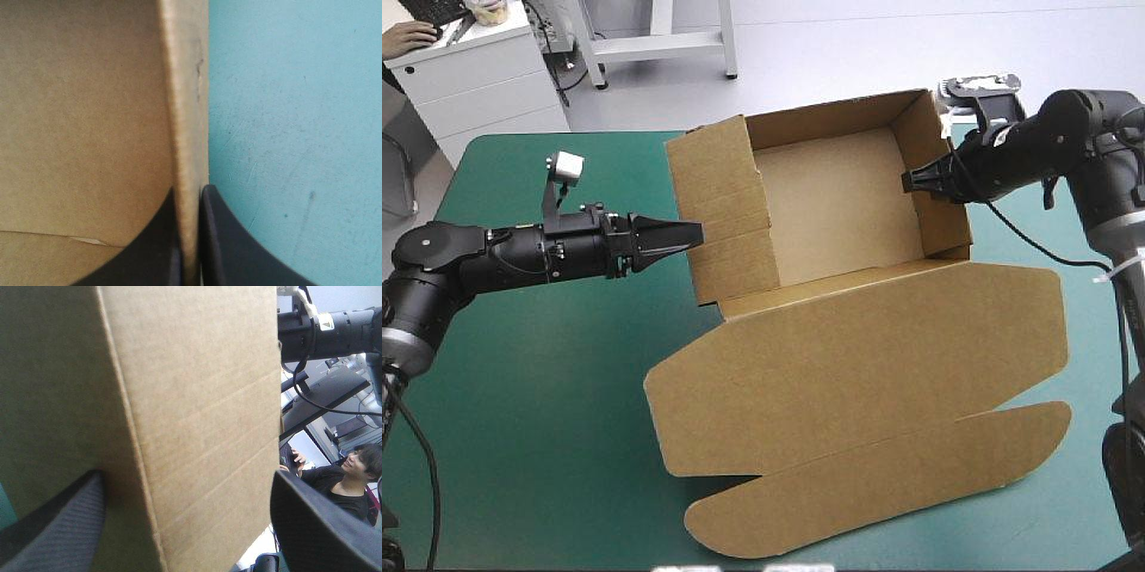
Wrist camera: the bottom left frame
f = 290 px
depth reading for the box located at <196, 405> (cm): 13.5
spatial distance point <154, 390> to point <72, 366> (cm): 3.1
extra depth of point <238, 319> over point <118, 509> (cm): 2.8
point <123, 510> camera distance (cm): 12.4
